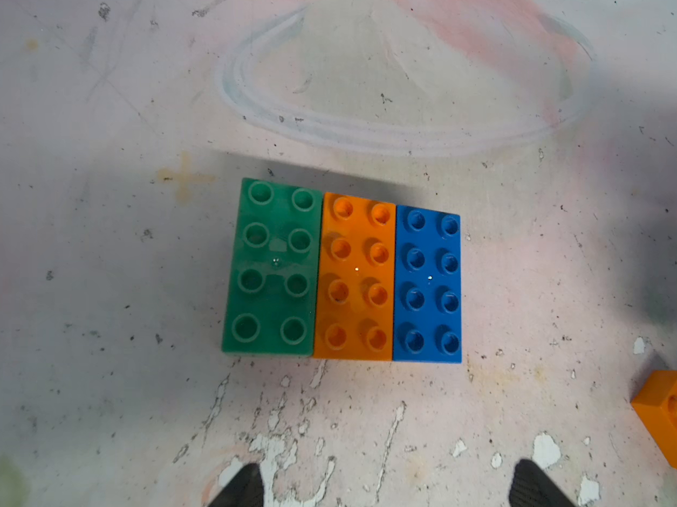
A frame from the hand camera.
**So if I just push forward from here, do I pass within 20 mm of the orange brick at column 358, row 226? True or false?**
False

**how far do the fingers have to go forward to get to the green brick at column 272, row 297
Report lengths in millimeters. Just the number.**
54

**Give the vertical distance between the gripper's pointing direction and the green brick at column 272, row 297 in the hand-mounted camera view. Report lengths in millimeters. Just the number. Positive means up.**
+14

